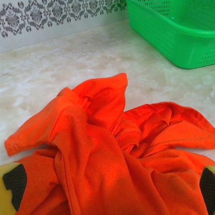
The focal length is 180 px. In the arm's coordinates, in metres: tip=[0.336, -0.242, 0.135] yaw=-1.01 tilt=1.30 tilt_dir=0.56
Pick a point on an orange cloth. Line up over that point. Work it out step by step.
Orange cloth: at (105, 152)
Going straight down, the gripper lands at: (110, 212)
Error right in the picture ≈ -0.006 m
Error up in the picture ≈ 0.051 m
Picture right, in the arm's axes = (cos(yaw), sin(yaw)) = (cos(-1.01), sin(-1.01)) = (0.532, -0.847)
Picture up, in the arm's axes = (-sin(yaw), cos(yaw)) = (0.847, 0.532)
Move = error right × picture right + error up × picture up = -0.006 × (0.532, -0.847) + 0.051 × (0.847, 0.532) = (0.040, 0.032) m
Target = tip + move = (0.336, -0.242) + (0.040, 0.032) = (0.376, -0.210) m
Length of the move = √(0.040² + 0.032²) = 0.051 m
Lined up before moving (within 0.02 m)? 0.051 ≥ 0.02, so no
